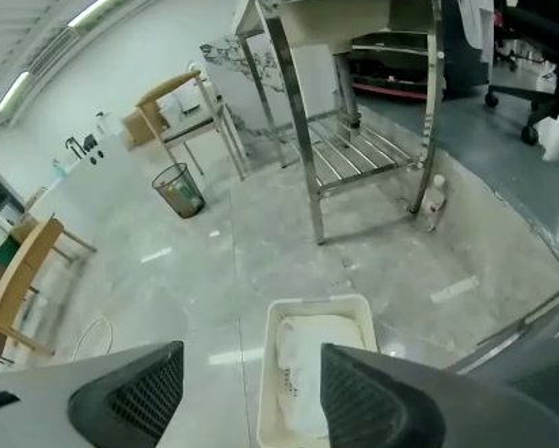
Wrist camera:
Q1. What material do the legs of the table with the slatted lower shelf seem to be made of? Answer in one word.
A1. Metal

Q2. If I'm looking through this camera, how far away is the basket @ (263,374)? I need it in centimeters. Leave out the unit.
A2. 39.7

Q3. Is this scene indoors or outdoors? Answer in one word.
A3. Indoors

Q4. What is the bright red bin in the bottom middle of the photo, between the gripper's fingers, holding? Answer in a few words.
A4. The bin is white, holding something white.

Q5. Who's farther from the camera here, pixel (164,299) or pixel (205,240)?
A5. pixel (205,240)

